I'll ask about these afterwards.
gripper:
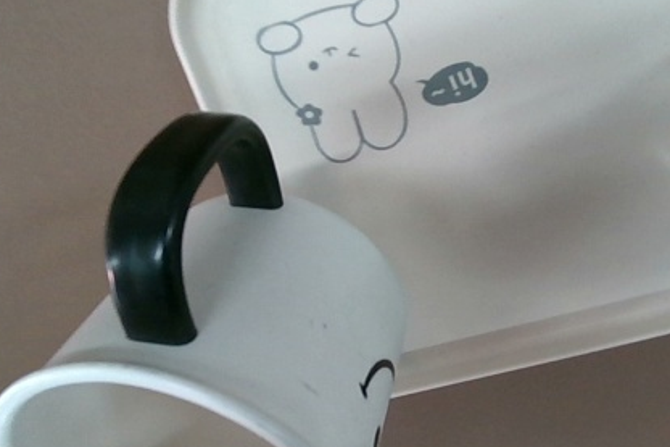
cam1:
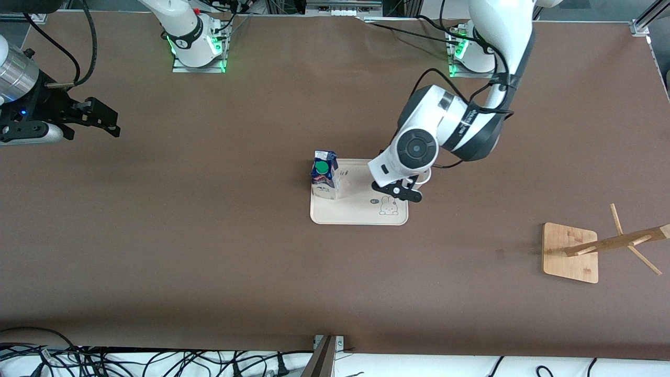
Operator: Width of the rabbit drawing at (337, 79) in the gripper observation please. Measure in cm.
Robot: Looks like 5.1 cm.
